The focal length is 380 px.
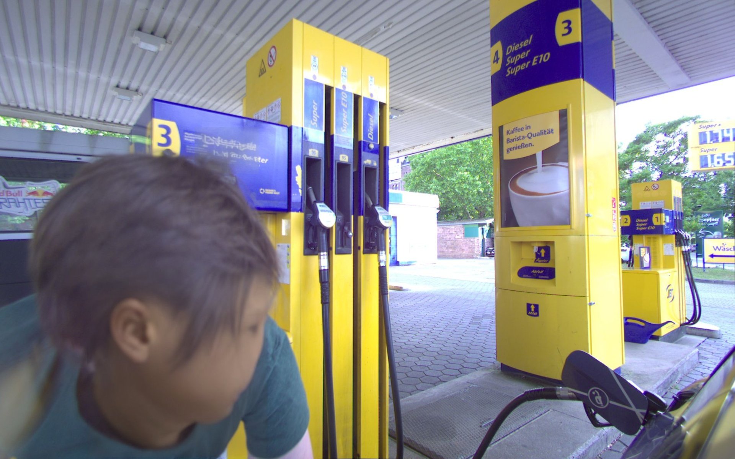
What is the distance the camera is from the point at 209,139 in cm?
124

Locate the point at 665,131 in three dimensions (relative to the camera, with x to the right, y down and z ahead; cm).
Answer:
(1791, -531, 2248)

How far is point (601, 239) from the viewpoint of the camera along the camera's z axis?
11.2 ft

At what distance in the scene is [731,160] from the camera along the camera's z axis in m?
16.0

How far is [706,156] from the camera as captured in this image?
16.5 m

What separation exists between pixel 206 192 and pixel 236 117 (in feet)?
0.89

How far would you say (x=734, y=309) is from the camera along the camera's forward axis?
8.87 metres

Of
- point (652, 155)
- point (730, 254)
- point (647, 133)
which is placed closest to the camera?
point (730, 254)

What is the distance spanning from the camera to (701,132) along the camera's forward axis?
651 inches

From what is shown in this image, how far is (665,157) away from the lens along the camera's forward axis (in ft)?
74.1

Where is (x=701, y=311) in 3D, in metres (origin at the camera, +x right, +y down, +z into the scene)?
(7.48, 1.83, 8.39)

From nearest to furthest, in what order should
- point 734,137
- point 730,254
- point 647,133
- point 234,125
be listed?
point 234,125
point 734,137
point 730,254
point 647,133

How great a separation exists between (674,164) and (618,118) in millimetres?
23781

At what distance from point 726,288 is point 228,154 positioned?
18168mm

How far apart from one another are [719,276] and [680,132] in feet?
34.3

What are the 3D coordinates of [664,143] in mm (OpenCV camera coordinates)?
(19378, -5068, 24393)

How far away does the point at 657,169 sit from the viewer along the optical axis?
22288 millimetres

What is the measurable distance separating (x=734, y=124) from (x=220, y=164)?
22224mm

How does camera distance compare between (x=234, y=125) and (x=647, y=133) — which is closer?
(x=234, y=125)

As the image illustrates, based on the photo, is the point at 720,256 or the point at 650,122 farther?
the point at 650,122

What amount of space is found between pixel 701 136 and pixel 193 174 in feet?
71.9

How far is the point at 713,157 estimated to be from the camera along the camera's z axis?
1633 centimetres

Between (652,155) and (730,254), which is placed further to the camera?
(652,155)
